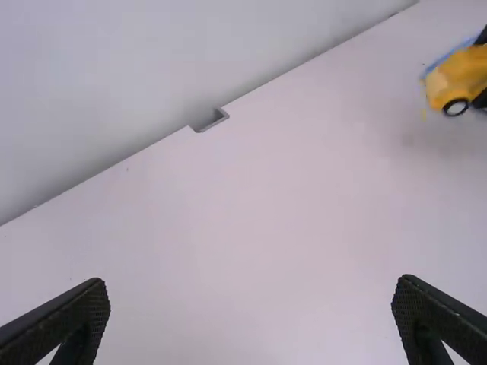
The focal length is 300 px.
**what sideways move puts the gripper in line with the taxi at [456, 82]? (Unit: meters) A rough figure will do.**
right 0.23 meters

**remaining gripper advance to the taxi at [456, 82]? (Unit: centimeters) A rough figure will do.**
28 centimeters

